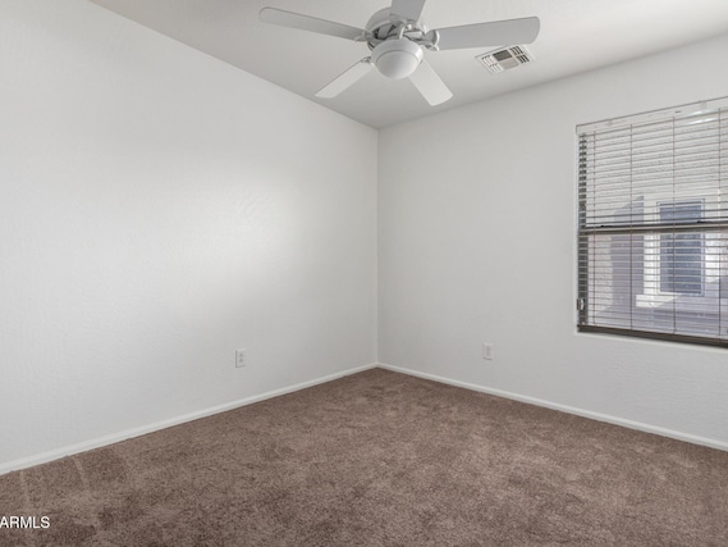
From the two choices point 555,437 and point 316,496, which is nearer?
point 316,496

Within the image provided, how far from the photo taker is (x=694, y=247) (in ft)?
8.14

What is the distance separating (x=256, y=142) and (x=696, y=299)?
125 inches

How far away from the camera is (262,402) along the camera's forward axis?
3.05 meters

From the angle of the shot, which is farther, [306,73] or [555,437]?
[306,73]

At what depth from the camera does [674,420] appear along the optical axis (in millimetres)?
2483

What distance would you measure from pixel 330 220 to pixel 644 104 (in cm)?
246

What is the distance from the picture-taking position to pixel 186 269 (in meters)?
2.66

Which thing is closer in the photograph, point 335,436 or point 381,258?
point 335,436

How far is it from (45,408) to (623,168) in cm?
377

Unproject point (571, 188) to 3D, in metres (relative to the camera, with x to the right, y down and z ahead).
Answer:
(1.51, -0.61, 2.90)

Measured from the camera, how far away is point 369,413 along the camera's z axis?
9.41 feet

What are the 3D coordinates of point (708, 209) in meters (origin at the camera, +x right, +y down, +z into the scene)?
(2.10, -0.39, 2.42)

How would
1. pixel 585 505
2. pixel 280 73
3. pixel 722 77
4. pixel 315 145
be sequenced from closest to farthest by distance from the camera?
1. pixel 585 505
2. pixel 722 77
3. pixel 280 73
4. pixel 315 145

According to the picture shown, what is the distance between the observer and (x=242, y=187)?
2973mm

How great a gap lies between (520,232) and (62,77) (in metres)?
3.08

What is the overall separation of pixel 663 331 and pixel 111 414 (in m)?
3.45

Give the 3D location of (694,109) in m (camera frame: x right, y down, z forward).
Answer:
(2.02, -1.00, 2.43)

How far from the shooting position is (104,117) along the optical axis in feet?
7.49

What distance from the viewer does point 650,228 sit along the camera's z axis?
2628 millimetres

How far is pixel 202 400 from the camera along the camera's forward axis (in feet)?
9.07

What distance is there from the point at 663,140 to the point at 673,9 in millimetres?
766

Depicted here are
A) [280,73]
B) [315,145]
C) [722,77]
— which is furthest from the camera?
[315,145]
